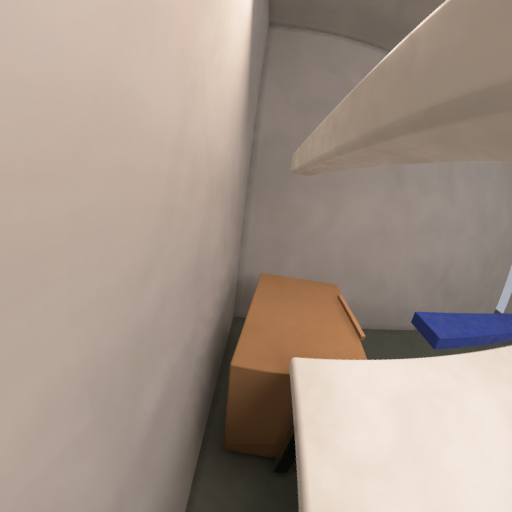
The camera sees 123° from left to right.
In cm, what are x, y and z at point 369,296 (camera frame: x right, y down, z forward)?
(105.2, 37.5, 202.9)

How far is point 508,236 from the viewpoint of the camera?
5.670 feet

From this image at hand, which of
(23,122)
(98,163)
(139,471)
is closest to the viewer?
(23,122)

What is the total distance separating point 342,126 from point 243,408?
91.9 cm

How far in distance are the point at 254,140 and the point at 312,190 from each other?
59.4 centimetres

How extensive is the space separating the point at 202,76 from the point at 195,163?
19.4 centimetres

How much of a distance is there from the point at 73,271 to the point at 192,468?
1058 millimetres

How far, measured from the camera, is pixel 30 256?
0.118 m

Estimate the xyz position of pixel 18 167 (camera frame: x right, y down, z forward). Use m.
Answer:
(-0.154, -0.058, 0.093)

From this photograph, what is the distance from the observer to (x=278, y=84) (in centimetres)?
153.3

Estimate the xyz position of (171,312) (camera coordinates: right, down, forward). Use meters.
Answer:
(-0.172, 0.115, 0.459)

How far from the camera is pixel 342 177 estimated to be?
1734 mm

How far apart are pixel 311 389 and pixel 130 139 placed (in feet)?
2.154

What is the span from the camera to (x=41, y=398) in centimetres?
11.5

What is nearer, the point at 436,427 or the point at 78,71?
the point at 78,71

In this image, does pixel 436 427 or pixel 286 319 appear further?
pixel 286 319

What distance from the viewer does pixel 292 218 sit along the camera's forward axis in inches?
73.12

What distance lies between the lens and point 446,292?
1.981 metres

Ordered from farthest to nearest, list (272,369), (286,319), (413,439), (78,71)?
1. (286,319)
2. (272,369)
3. (413,439)
4. (78,71)

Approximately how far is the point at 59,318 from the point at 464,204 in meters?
2.770

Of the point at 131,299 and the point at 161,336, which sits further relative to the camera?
the point at 161,336

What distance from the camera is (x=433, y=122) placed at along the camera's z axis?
0.077 m

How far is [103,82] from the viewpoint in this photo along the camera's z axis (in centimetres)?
14.7
